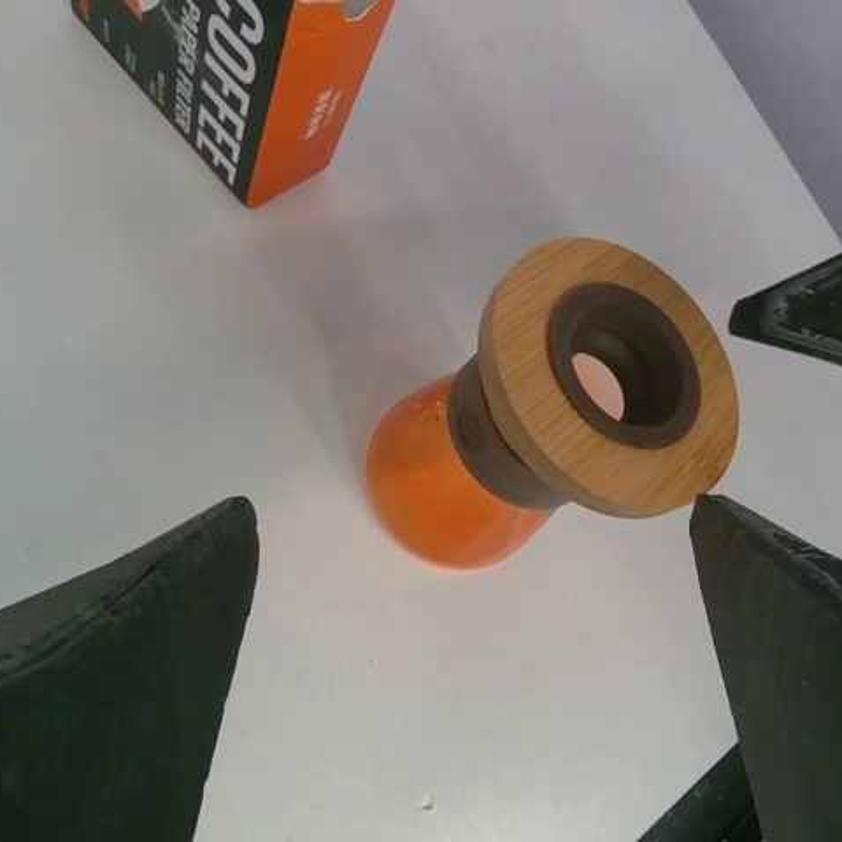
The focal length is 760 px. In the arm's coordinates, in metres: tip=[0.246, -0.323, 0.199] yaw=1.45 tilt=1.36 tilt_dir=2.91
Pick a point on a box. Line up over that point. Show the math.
Box: at (248, 69)
Where the gripper would land: (260, 652)
Gap right in the picture: about -0.050 m
Gap up in the picture: about 0.210 m
Picture right, in the arm's axes = (cos(yaw), sin(yaw)) = (cos(1.45), sin(1.45)) = (0.121, 0.993)
Picture up, in the arm's axes = (-sin(yaw), cos(yaw)) = (-0.993, 0.121)
Move = gap right * picture right + gap up * picture up = -0.050 * (0.121, 0.993) + 0.210 * (-0.993, 0.121) = (-0.215, -0.024) m
New position = tip + move = (0.246, -0.323) + (-0.215, -0.024) = (0.031, -0.347) m
Length of the move = sqrt((-0.215)^2 + (-0.024)^2) = 0.216 m
Lined up before moving (within 0.02 m)? 0.216 >= 0.02, so no
